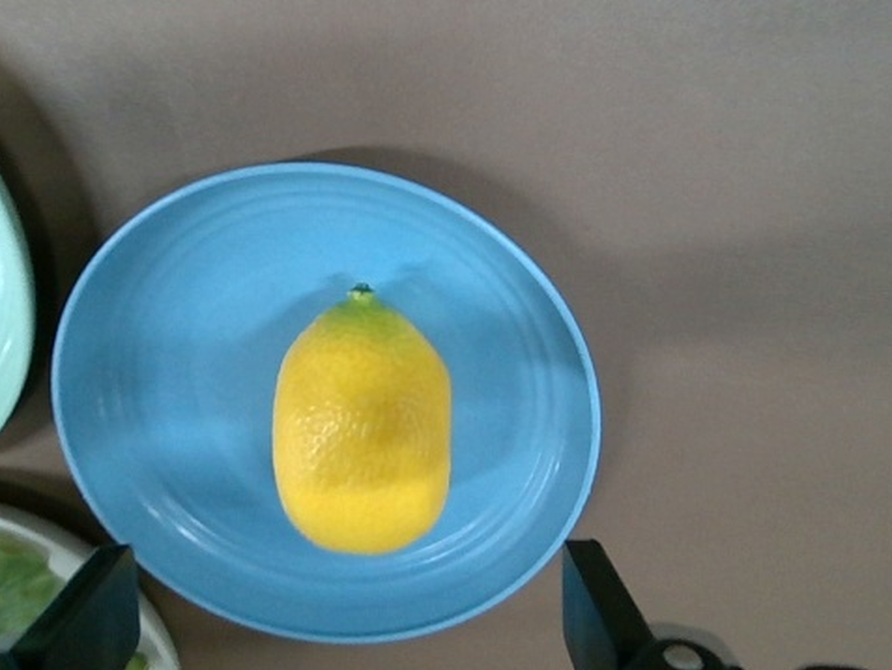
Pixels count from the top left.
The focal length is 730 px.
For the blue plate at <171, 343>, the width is 199 mm.
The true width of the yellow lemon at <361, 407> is 56 mm.
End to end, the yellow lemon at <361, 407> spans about 88 mm.
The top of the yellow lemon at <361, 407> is 68 mm above the table.
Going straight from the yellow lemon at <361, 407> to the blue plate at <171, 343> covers 93 mm.
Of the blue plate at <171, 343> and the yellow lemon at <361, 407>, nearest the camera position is the yellow lemon.
